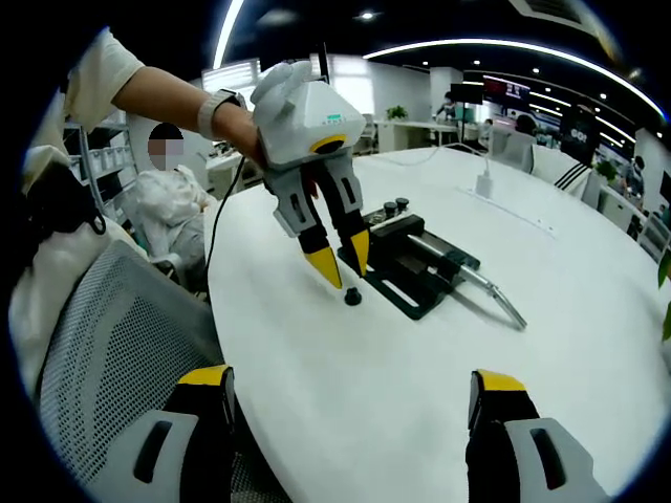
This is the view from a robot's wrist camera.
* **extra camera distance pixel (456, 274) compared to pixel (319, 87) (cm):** 9.9
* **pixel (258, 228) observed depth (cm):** 40.1
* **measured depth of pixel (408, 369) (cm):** 17.1
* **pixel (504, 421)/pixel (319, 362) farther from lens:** pixel (319, 362)
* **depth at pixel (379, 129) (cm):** 343.9
